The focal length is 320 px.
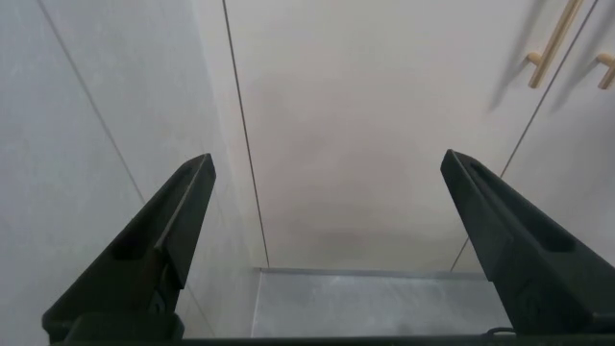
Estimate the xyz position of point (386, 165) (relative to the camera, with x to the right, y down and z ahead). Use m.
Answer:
(0.165, -0.024, 0.652)

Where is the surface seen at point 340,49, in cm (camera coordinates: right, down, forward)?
(5.2, -19.7, 48.2)

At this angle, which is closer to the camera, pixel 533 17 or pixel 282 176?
pixel 533 17

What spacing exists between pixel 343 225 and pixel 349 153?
223 mm

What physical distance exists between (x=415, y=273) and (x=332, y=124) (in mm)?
392

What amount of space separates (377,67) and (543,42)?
25.2 cm

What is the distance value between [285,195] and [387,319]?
333 mm

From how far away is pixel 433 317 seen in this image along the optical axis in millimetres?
642

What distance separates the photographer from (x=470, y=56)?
49.2 centimetres

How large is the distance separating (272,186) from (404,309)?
1.239 feet

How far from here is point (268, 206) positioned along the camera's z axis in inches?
28.45

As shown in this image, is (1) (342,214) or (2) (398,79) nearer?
(2) (398,79)

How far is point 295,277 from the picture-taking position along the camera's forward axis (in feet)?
2.253

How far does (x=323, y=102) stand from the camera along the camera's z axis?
54.4 centimetres

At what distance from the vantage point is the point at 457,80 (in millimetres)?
521

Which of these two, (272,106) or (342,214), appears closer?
(272,106)

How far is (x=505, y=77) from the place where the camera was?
0.513m

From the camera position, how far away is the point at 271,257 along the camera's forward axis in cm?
73.0

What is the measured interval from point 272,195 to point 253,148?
0.136 metres

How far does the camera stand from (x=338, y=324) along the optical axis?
627 mm

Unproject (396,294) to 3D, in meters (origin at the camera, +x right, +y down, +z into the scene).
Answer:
(0.191, 0.251, 0.670)
